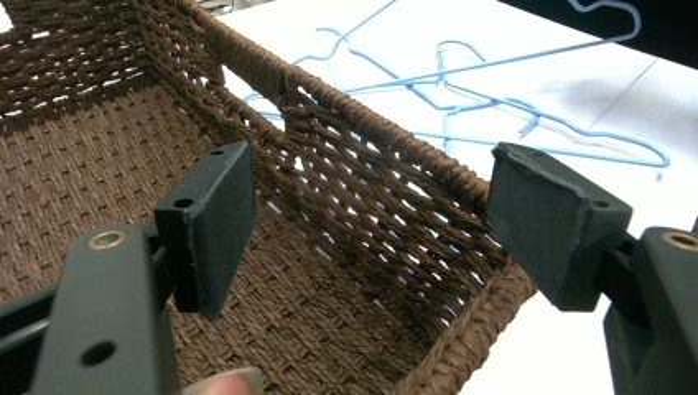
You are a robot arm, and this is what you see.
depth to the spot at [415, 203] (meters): 0.167
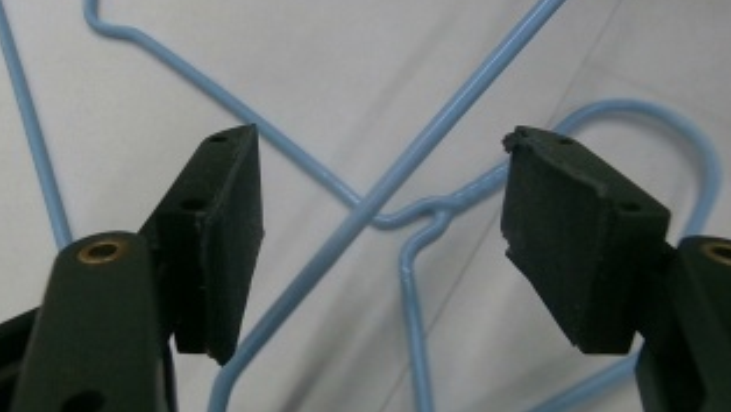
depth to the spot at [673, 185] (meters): 0.156
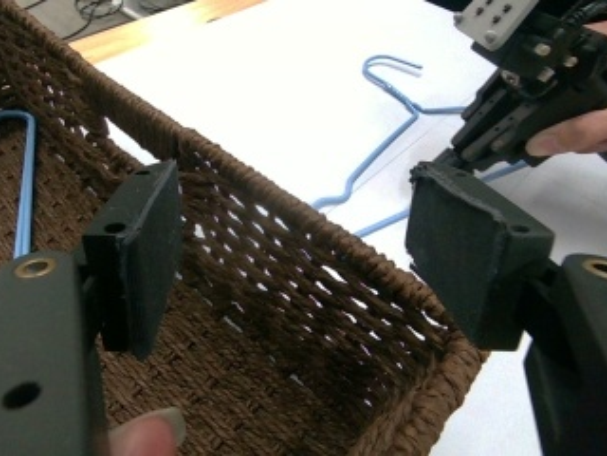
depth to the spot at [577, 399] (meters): 0.066
